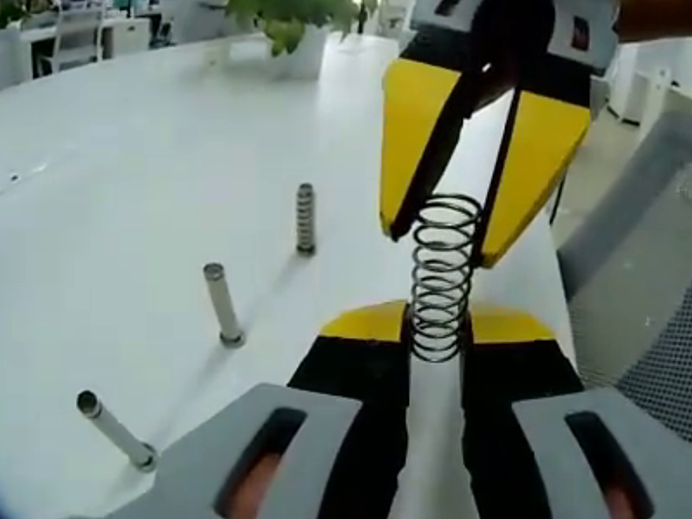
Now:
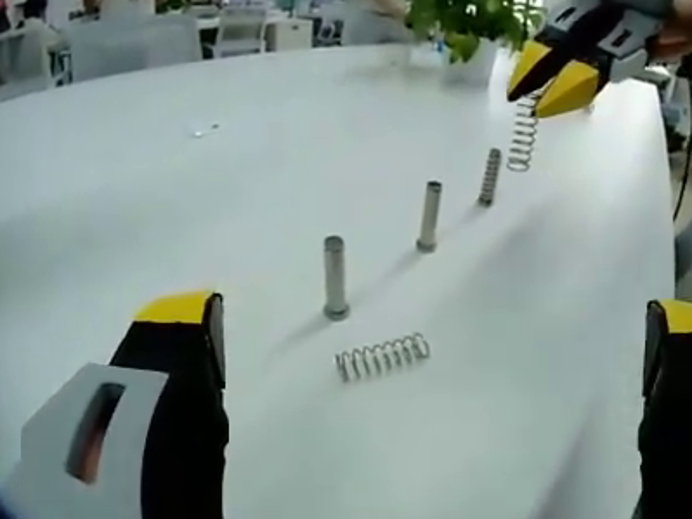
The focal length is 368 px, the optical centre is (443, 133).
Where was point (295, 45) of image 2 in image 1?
[132, 49]
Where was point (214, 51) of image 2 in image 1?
[52, 64]
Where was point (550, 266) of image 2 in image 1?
hidden
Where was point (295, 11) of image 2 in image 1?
[133, 9]
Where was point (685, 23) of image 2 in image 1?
moved
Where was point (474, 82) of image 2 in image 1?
[302, 76]
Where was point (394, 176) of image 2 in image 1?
[194, 225]
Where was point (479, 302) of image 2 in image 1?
hidden
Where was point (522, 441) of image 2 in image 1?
out of view
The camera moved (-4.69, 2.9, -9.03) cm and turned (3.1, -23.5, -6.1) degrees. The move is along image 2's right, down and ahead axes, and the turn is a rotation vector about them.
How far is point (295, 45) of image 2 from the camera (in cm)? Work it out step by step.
In image 1: (132, 49)
Lens distortion: too large to triangulate
Estimated depth ≈ 306.0 cm
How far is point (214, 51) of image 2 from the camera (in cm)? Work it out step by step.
In image 1: (52, 64)
Lens distortion: too large to triangulate
Estimated depth ≈ 250.4 cm
